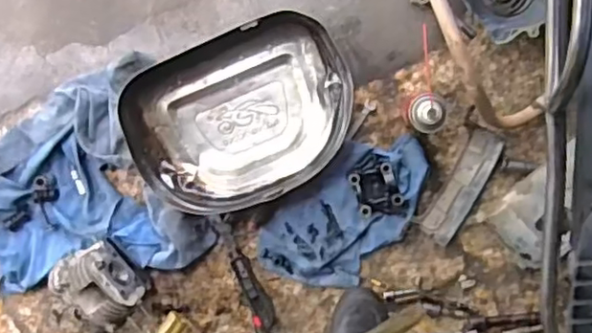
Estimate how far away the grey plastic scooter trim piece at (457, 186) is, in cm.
108.3
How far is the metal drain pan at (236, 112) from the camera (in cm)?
105.9
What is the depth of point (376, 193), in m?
1.03
